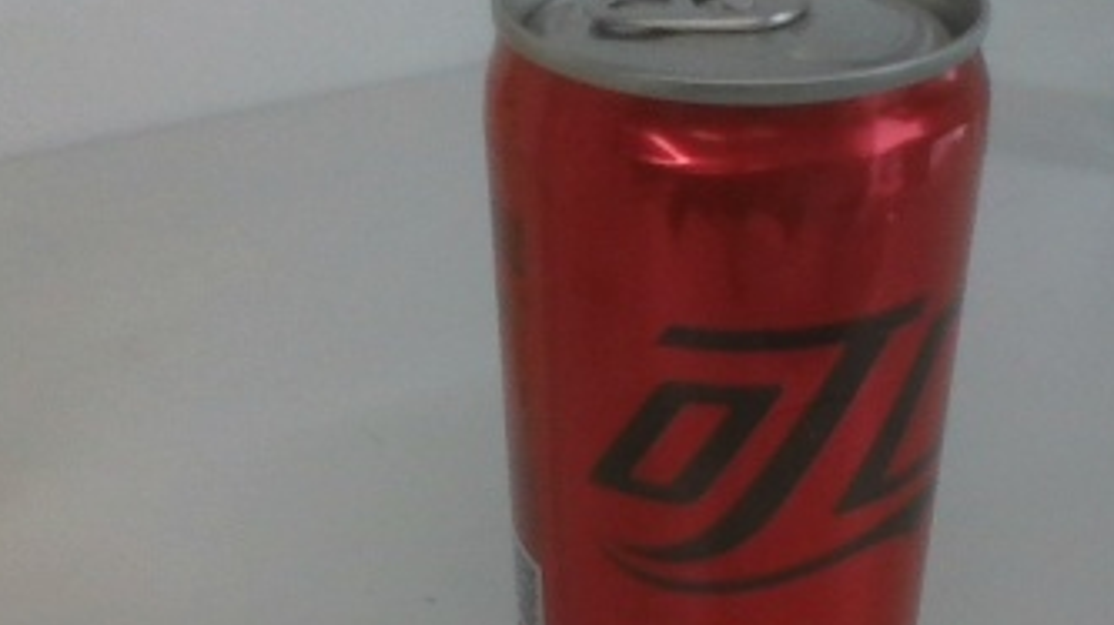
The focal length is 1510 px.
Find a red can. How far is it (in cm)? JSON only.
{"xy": [734, 78], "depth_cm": 15.0}
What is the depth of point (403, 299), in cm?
43.3
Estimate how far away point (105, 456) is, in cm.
36.7
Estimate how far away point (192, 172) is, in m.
0.505
